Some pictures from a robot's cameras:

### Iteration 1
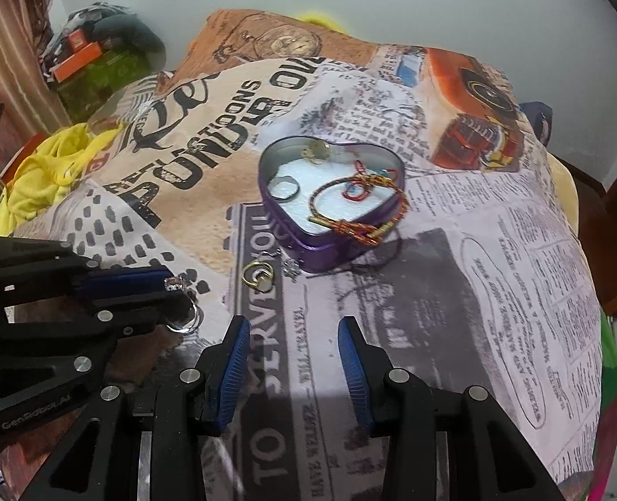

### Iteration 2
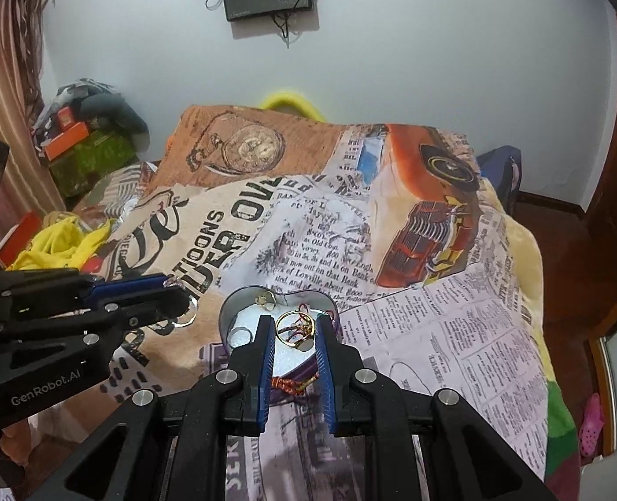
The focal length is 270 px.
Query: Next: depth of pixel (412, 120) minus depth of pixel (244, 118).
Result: around 61.4 centimeters
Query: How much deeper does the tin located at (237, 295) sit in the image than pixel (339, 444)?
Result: around 8.6 centimeters
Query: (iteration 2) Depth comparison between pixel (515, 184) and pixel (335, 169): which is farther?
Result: pixel (515, 184)
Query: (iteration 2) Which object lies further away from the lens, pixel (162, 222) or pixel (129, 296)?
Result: pixel (162, 222)
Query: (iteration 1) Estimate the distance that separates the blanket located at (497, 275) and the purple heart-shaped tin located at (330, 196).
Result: around 12.5 centimeters
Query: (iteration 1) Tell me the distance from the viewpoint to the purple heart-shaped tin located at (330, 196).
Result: around 17.4 centimeters
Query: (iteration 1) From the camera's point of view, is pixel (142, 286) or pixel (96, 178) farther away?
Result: pixel (96, 178)
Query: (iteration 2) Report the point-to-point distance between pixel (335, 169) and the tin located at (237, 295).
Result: around 36.2 centimeters
